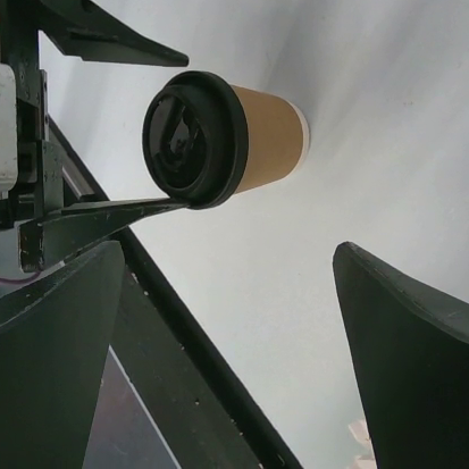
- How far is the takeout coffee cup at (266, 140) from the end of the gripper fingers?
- Approx. 0.143 meters
